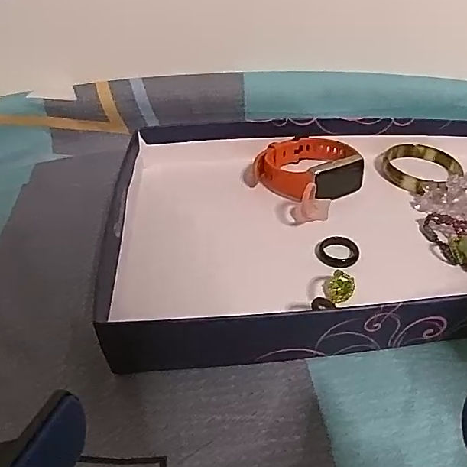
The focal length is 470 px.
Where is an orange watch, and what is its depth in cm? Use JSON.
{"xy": [338, 173], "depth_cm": 28.8}
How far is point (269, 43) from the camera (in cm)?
36.8
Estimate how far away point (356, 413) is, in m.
0.182
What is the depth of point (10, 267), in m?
0.241
